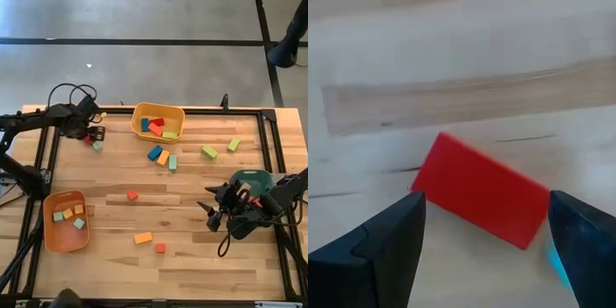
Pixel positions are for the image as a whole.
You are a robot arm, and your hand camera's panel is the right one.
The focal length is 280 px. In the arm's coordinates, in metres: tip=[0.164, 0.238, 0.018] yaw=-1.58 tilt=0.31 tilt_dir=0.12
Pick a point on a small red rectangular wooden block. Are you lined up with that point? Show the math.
Small red rectangular wooden block: at (480, 188)
Where the gripper would land: (488, 198)
Offset right in the picture ≈ -0.003 m
Offset up in the picture ≈ 0.004 m
Picture right, in the arm's axes = (cos(yaw), sin(yaw)) = (cos(-1.58), sin(-1.58)) = (-0.009, -1.000)
Picture up, in the arm's axes = (-sin(yaw), cos(yaw)) = (1.000, -0.009)
Move = offset right × picture right + offset up × picture up = -0.003 × (-0.009, -1.000) + 0.004 × (1.000, -0.009) = (0.004, 0.003) m
Target = tip + move = (0.164, 0.238) + (0.004, 0.003) = (0.168, 0.241) m
Distance to move = √(0.004² + 0.003²) = 0.005 m
Lined up (within 0.02 m)? 0.005 < 0.02, so yes
